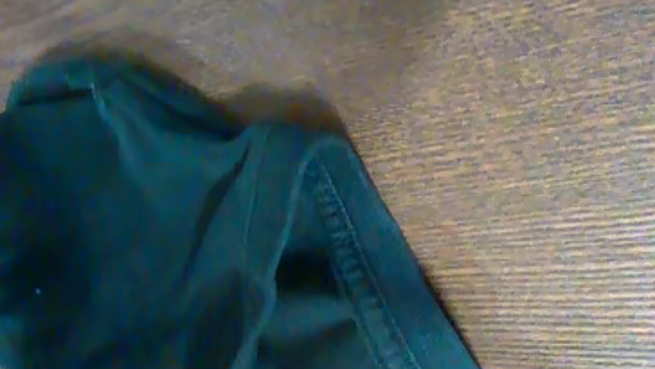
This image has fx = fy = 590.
(1) how far away is pixel column 403, row 182 from the camera in this shot
[centimetres]
Solution: 17.4
(2) Could you estimate how far pixel column 330, row 123 is from the camera? [centimetres]
Solution: 18.1
(3) distance camera pixel column 81, row 150
[centimetres]
Solution: 23.0
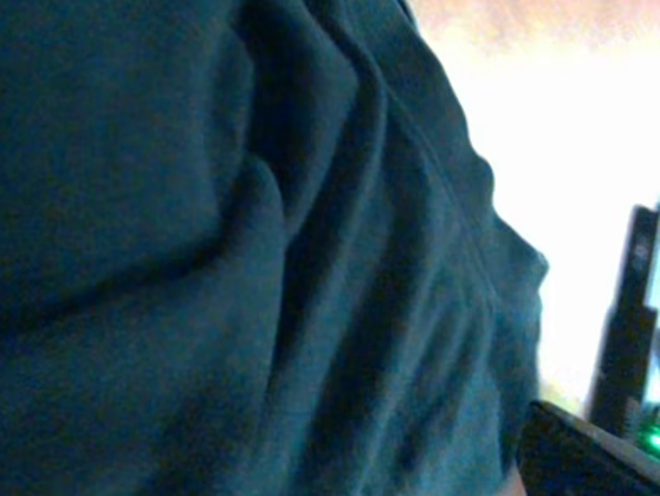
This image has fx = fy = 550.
(4) how far away is pixel column 555, row 315 from the camera in this shot
[centimetres]
Solution: 32.9
(5) Could you estimate how far pixel column 368, row 81 is from the camera? [centimetres]
Solution: 15.3
(6) distance camera pixel column 581, row 369
[centimetres]
Solution: 37.9
